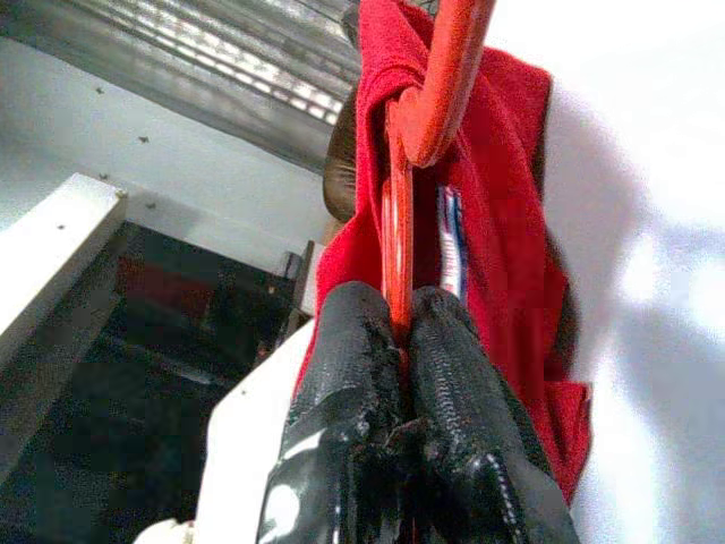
Camera-to-pixel (404, 377) range? Maybe 7.3cm.
How far does the camera sit from pixel (623, 47)? I'd say 25.8cm.
Give me the depth of pixel (409, 353). Estimated at 7.6cm.
i need the depth for pixel (333, 319) The depth is 7.6cm.
How far from pixel (333, 319) is pixel (404, 377)? Roughly 1.5cm.
